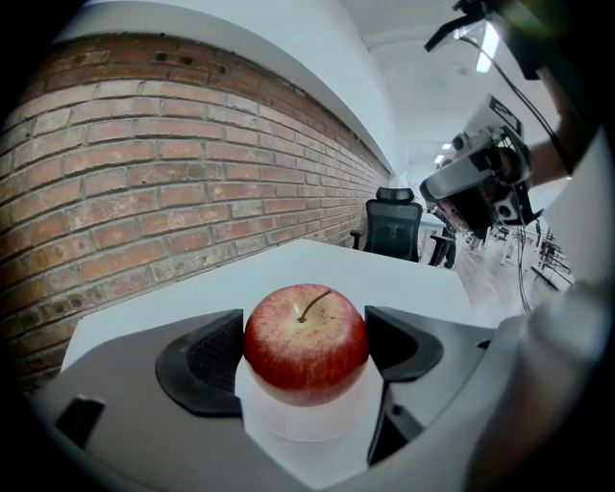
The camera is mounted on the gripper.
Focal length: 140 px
> Need the closer of point (x=415, y=270) and point (x=332, y=172) to the camera. Format: JSON
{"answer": "point (x=415, y=270)"}
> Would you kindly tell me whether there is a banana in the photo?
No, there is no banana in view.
> Between point (x=344, y=192) and point (x=332, y=135), which is further from where the shot was taken? Format: JSON
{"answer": "point (x=344, y=192)"}
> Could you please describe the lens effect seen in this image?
Wide fisheye distortion with dark corners
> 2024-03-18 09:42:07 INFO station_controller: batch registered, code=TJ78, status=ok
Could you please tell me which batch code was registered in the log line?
TJ78
> Estimate depth: point (x=222, y=271). (in inches) Roughly is fine. Format: JSON
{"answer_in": 14}
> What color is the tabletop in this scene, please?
White
> how far away is the brick wall at (x=192, y=173) from the camera in this shot
(in inches) Roughly is fine. Format: JSON
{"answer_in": 11}
